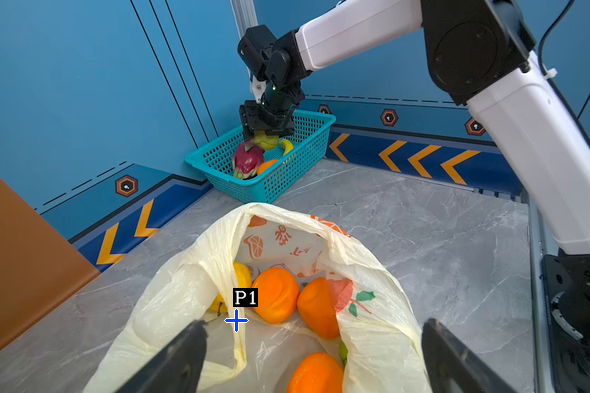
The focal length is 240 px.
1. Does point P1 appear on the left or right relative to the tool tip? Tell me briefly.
Left for point P1.
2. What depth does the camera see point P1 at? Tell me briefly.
Depth: 23.5 centimetres.
